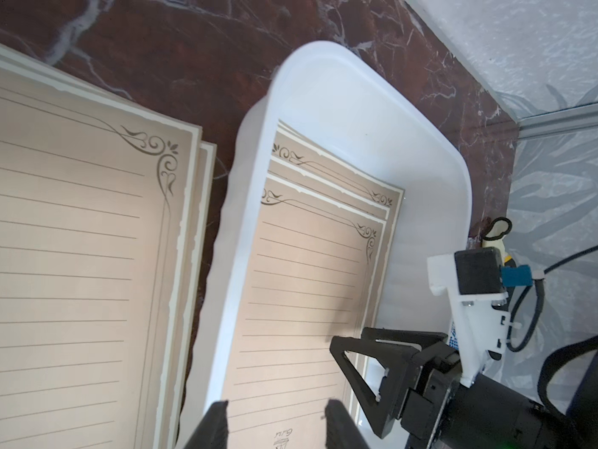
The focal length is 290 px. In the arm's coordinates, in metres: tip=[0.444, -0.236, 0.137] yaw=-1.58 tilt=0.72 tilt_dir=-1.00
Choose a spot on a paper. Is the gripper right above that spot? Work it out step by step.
Paper: at (37, 221)
Where the gripper would land: (207, 351)
Offset right in the image ≈ -0.065 m
Offset up in the image ≈ 0.060 m
Image right, in the arm's axes = (cos(yaw), sin(yaw)) = (cos(-1.58), sin(-1.58)) = (-0.009, -1.000)
Image up, in the arm's axes = (-sin(yaw), cos(yaw)) = (1.000, -0.009)
Move = offset right × image right + offset up × image up = -0.065 × (-0.009, -1.000) + 0.060 × (1.000, -0.009) = (0.061, 0.064) m
New position = tip + move = (0.444, -0.236) + (0.061, 0.064) = (0.505, -0.172) m
Distance to move = √(0.061² + 0.064²) = 0.088 m
Lined up (within 0.02 m)? 0.088 ≥ 0.02, so no
